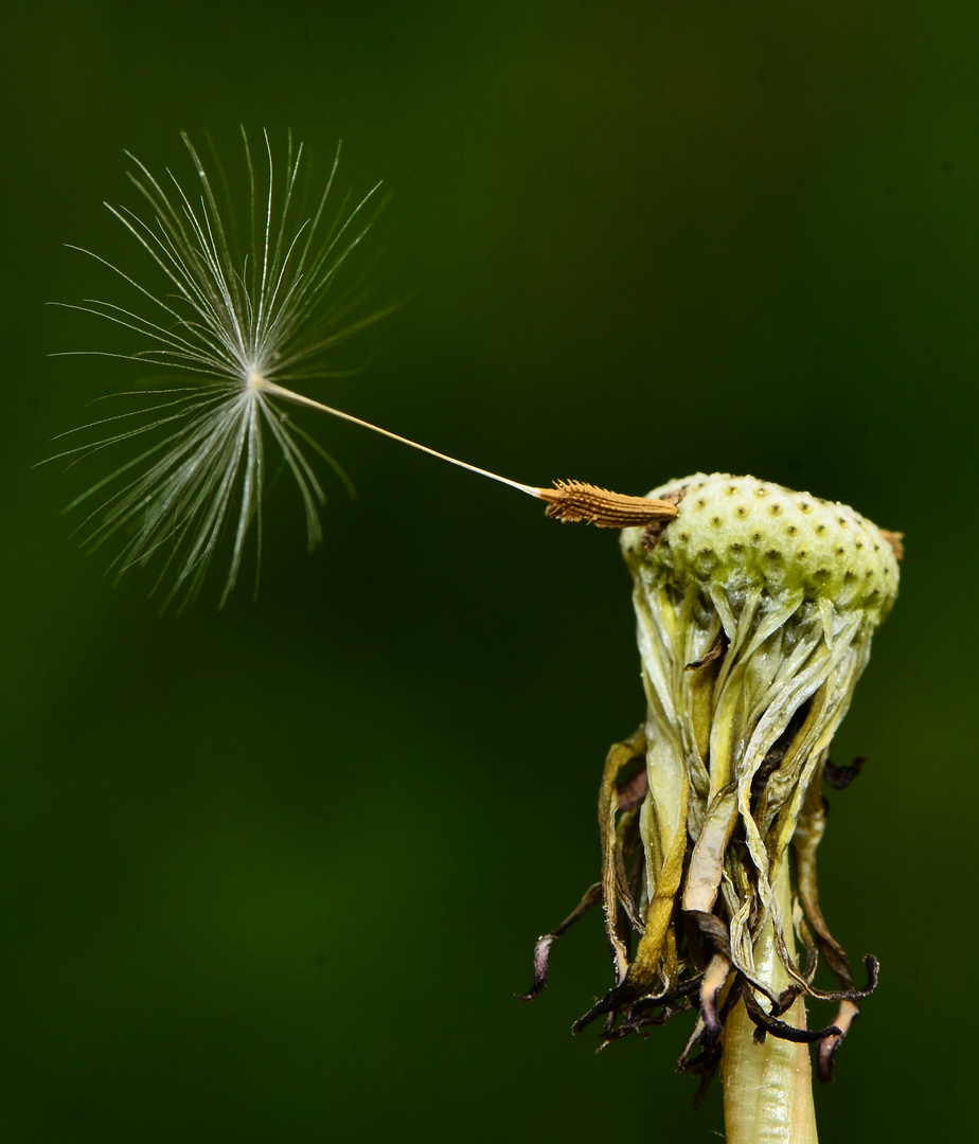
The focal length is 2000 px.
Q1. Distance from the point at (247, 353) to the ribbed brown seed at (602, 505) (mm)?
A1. 13 millimeters.

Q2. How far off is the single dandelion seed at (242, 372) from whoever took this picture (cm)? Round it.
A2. 6 centimeters.

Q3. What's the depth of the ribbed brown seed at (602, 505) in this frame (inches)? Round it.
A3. 2 inches.

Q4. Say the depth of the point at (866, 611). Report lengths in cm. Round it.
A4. 5 centimeters.

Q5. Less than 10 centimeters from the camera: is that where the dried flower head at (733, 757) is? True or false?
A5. True.

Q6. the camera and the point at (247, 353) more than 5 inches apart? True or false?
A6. False.

